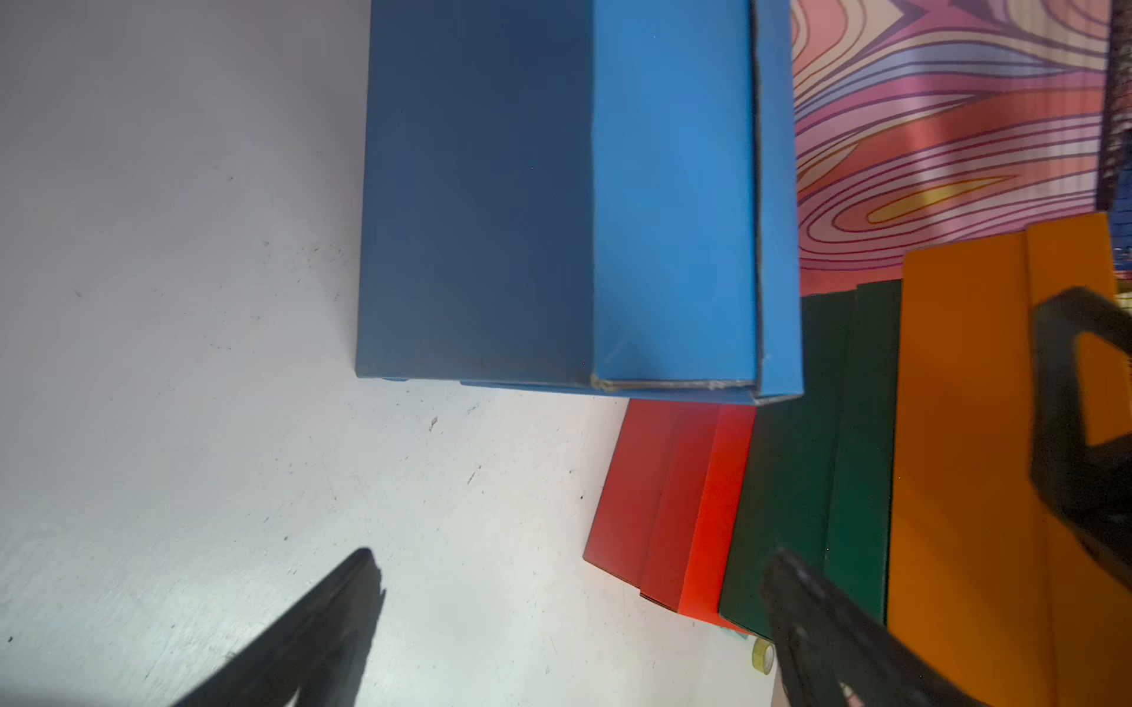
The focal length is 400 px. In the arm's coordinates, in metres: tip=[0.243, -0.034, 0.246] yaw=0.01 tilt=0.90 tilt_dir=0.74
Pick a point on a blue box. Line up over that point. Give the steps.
Blue box: at (631, 212)
Where the gripper would land: (329, 449)
Error right in the picture ≈ 0.026 m
Error up in the picture ≈ 0.091 m
Picture right, in the arm's axes = (cos(yaw), sin(yaw)) = (cos(0.01), sin(0.01)) = (1.000, 0.010)
Picture up, in the arm's axes = (-sin(yaw), cos(yaw)) = (-0.010, 1.000)
Move = error right × picture right + error up × picture up = 0.026 × (1.000, 0.010) + 0.091 × (-0.010, 1.000) = (0.025, 0.091) m
New position = tip + move = (0.243, -0.034) + (0.025, 0.091) = (0.268, 0.057) m
Length of the move = √(0.025² + 0.091²) = 0.094 m
Lined up before the move (within 0.02 m)? 0.094 ≥ 0.02, so no
